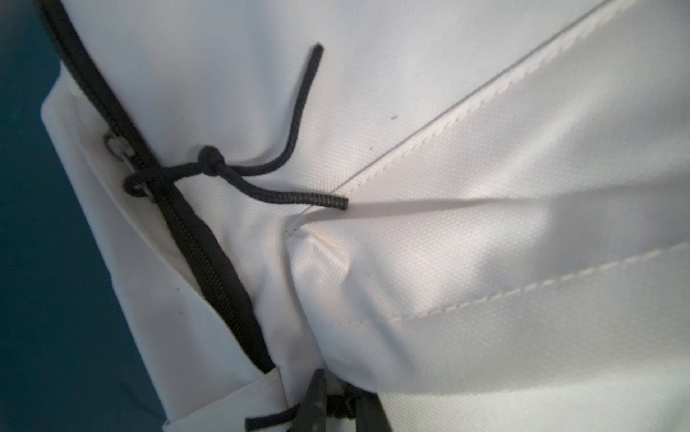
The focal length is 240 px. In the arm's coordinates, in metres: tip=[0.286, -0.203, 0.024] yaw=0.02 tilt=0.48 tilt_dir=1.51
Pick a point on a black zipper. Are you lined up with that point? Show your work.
Black zipper: pixel (214, 261)
Spot straight below the gripper: (341, 365)
Gap right in the image ≈ -0.049 m
Gap up in the image ≈ 0.038 m
Image right, in the arm's axes = (cos(yaw), sin(yaw)) = (cos(0.02), sin(0.02)) = (1.000, 0.020)
Image up, in the arm's axes = (-sin(yaw), cos(yaw)) = (-0.020, 1.000)
Move = gap right · image right + gap up · image up = -0.049 · (1.000, 0.020) + 0.038 · (-0.020, 1.000) = (-0.050, 0.037) m
Target = tip + move = (0.286, -0.203) + (-0.050, 0.037) = (0.236, -0.166) m
Length of the move = √((-0.050)² + 0.037²) = 0.062 m
Lined up (within 0.02 m)? 0.062 ≥ 0.02, so no
